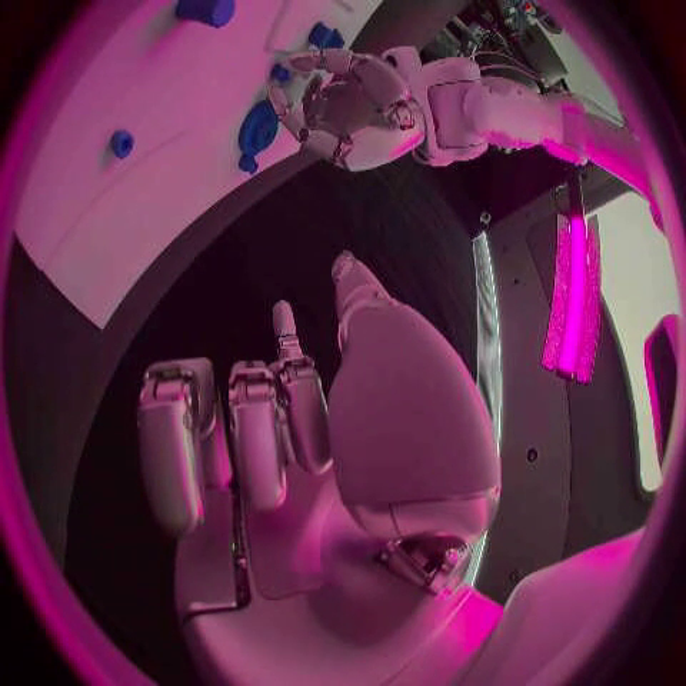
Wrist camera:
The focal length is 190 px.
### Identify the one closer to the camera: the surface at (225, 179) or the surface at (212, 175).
the surface at (212, 175)

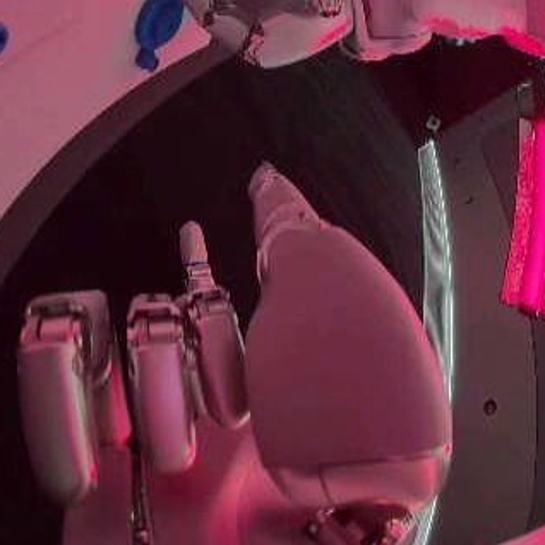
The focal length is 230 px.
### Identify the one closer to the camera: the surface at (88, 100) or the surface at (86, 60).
the surface at (86, 60)

